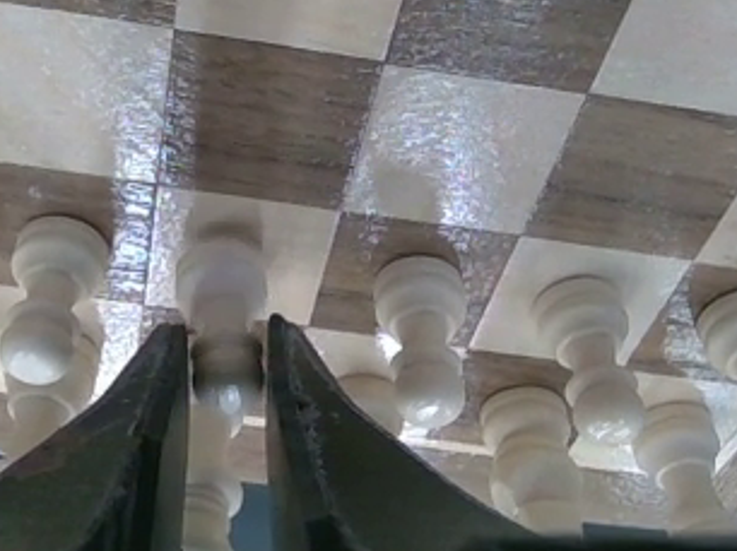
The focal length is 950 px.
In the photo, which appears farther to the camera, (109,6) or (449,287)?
(449,287)

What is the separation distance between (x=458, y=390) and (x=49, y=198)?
0.241ft

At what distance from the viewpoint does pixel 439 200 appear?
6.14 inches

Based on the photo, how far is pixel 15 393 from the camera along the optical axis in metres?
0.169

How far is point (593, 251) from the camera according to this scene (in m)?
0.166

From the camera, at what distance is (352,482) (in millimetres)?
87

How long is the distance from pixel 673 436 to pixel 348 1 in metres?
0.114

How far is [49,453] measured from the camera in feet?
0.296

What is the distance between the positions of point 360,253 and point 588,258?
39 millimetres

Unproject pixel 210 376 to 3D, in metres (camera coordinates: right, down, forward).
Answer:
(-0.025, 0.016, 0.149)

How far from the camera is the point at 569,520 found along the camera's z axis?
175 mm

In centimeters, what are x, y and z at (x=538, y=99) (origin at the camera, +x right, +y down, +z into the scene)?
(2.5, -2.6, 14.3)

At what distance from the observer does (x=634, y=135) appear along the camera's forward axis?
14.8 cm

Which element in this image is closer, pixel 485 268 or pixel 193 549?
pixel 193 549

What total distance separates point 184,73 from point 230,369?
47 millimetres

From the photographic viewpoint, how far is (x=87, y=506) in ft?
0.255

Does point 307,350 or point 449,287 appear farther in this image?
point 449,287

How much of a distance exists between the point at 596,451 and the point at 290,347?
10.3 centimetres

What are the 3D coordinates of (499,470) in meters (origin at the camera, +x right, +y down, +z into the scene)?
(0.024, 0.037, 0.186)

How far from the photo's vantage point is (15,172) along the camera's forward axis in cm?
14.7

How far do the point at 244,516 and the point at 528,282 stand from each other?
12.9 cm

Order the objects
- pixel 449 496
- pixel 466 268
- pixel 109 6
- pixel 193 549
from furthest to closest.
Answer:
pixel 466 268 > pixel 193 549 > pixel 109 6 > pixel 449 496

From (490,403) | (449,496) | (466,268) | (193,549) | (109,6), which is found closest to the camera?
(449,496)
